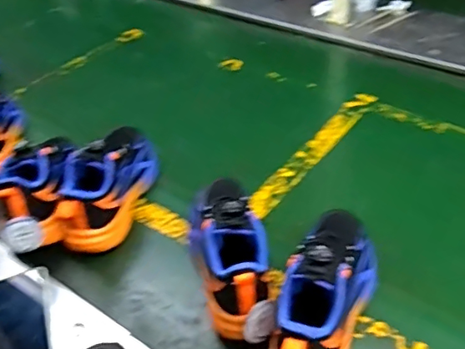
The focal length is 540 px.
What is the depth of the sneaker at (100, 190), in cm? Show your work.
Edges: (134, 127), (71, 251)
Real size across the view ≈ 20.3 cm
Size in pixels = √((134 - 71)² + (251 - 127)²) = 139 px
Distance from the camera = focal length · real size / size in pixels = 540 · 20.3 / 139 = 78.9 cm
